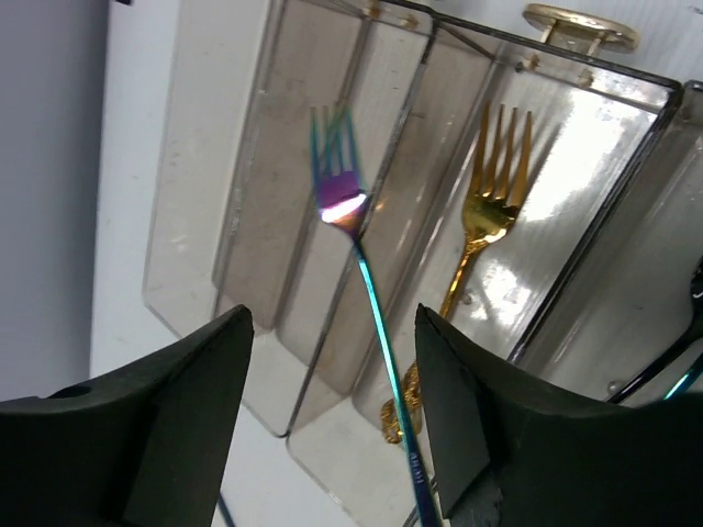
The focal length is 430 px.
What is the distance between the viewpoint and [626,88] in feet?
0.534

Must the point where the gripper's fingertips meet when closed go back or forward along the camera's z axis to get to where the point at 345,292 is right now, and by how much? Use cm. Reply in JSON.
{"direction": "forward", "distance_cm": 5.2}

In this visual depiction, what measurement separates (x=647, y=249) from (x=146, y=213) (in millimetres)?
389

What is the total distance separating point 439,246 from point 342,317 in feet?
0.215

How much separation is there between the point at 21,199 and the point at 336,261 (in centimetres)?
35.4

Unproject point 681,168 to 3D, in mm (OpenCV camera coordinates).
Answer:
(127, -39, 163)

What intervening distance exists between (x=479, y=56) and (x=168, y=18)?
264mm

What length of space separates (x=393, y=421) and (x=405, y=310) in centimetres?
7.1

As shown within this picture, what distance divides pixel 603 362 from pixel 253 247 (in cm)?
19.2

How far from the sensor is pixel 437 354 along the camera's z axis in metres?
0.118

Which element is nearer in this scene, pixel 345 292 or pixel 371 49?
pixel 345 292

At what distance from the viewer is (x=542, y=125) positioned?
7.47 inches

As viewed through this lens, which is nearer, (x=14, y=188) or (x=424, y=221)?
(x=424, y=221)

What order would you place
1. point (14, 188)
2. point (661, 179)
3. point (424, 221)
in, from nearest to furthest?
point (661, 179) < point (424, 221) < point (14, 188)

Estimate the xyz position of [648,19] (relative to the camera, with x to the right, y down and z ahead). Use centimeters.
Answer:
(11.3, -9.5, 16.2)

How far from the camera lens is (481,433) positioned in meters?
0.079

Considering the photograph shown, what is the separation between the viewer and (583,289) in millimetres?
191

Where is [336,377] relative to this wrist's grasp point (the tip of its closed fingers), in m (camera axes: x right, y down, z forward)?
(-0.003, 0.051, 0.122)

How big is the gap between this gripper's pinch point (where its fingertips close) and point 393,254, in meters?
0.106

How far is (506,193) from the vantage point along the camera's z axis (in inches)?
7.93

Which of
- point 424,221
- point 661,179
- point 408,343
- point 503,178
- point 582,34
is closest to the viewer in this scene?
point 582,34

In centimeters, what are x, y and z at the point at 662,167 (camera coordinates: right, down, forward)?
(12.2, -4.0, 16.7)

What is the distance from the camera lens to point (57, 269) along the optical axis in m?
0.483

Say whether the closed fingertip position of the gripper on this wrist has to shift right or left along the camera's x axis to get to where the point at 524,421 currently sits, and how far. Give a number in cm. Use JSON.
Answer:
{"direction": "right", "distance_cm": 3.1}

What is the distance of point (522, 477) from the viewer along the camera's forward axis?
0.062m

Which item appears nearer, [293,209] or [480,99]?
[480,99]

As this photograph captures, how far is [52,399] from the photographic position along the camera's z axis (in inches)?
2.87
